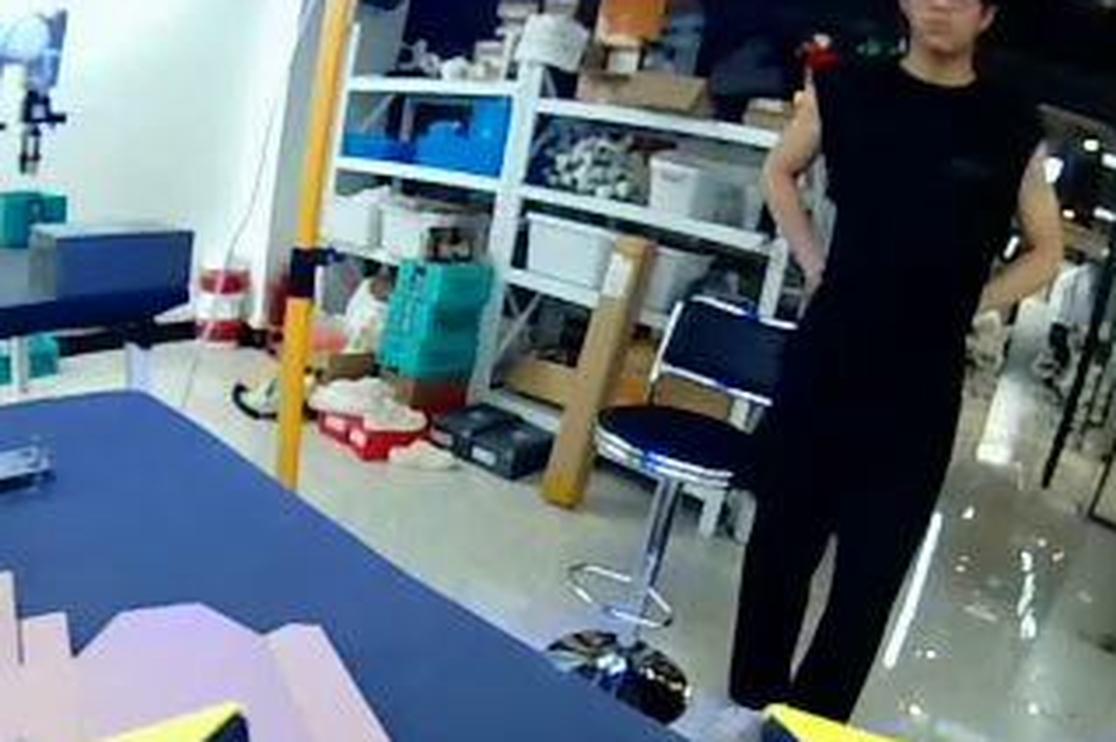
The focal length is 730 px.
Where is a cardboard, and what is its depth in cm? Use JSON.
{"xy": [624, 288], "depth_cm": 244.9}
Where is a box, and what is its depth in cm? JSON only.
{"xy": [652, 89], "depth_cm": 232.1}
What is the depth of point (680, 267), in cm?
252.0
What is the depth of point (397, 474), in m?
2.582
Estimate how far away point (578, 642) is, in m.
1.804
